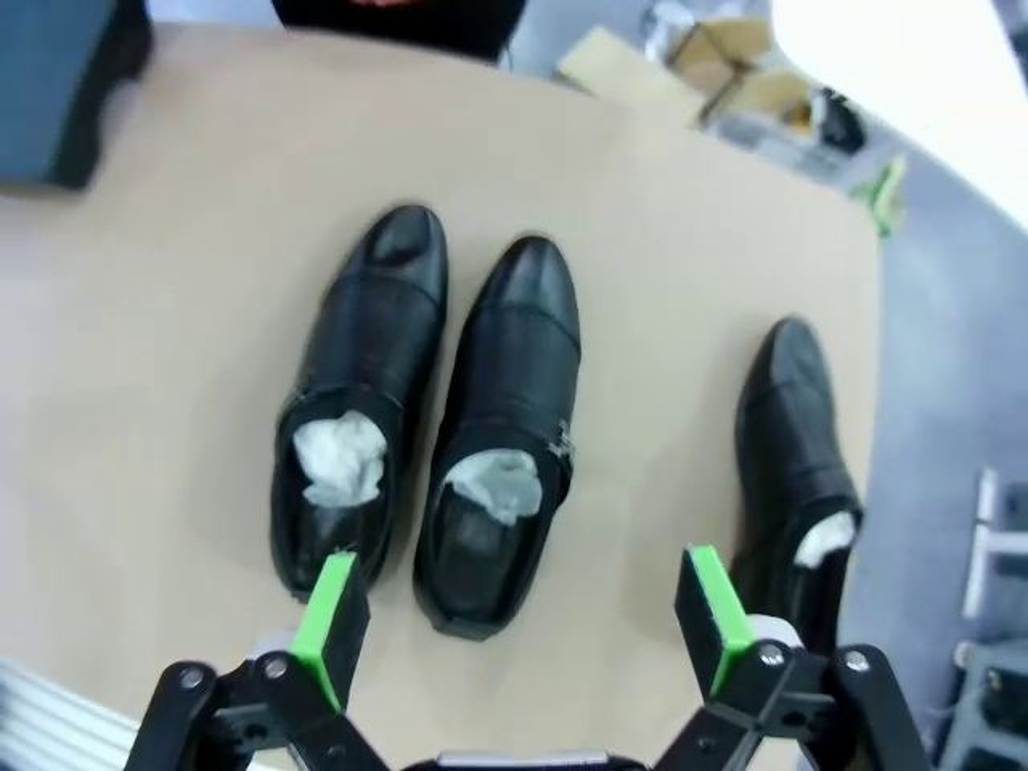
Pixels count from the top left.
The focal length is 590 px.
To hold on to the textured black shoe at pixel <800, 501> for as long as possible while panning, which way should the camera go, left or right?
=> right
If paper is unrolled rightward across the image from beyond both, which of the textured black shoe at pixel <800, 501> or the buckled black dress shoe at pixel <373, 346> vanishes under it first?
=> the buckled black dress shoe
